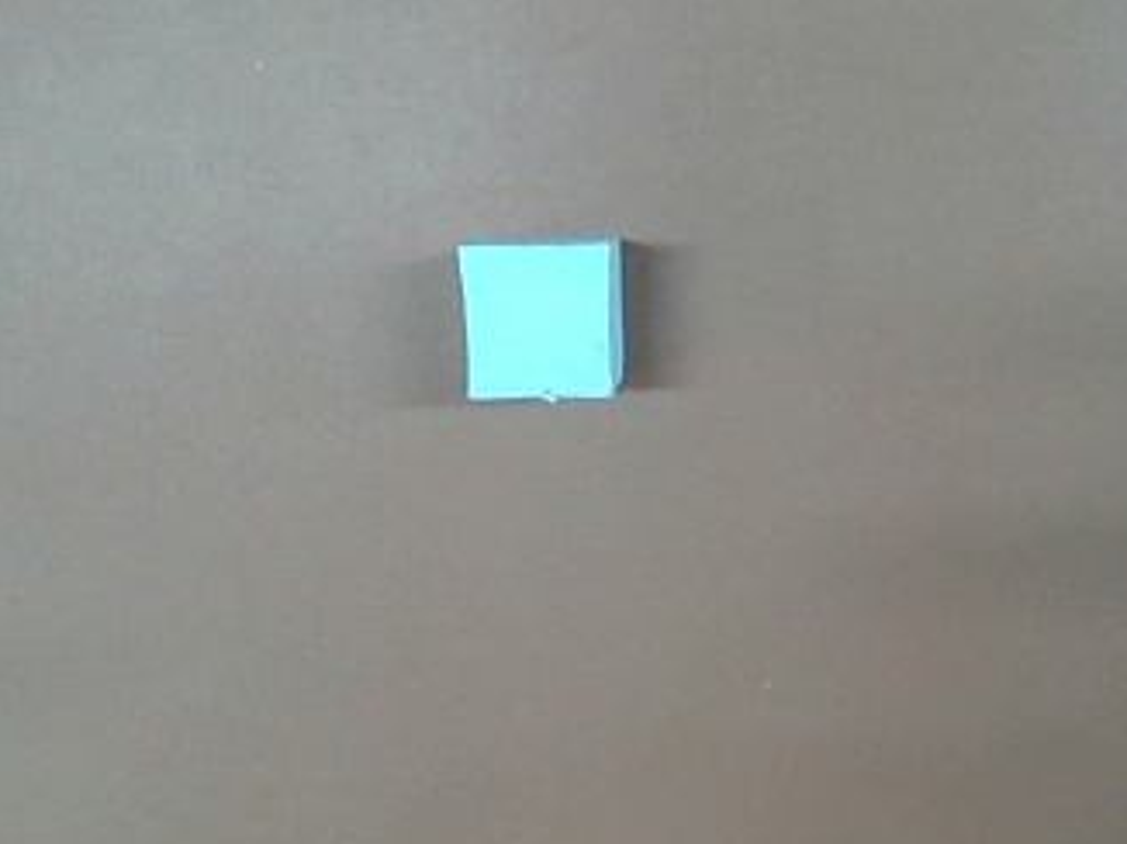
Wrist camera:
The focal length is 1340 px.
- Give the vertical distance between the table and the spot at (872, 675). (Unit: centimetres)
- 0.0 cm
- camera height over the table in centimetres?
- 58.2 cm
